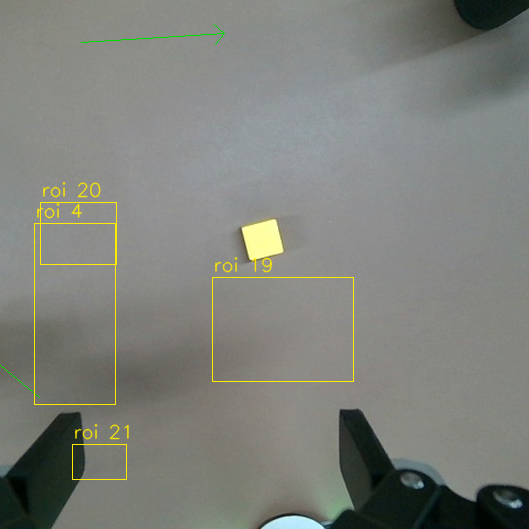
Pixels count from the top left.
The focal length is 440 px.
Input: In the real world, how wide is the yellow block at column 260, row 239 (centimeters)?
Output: about 5.5 cm
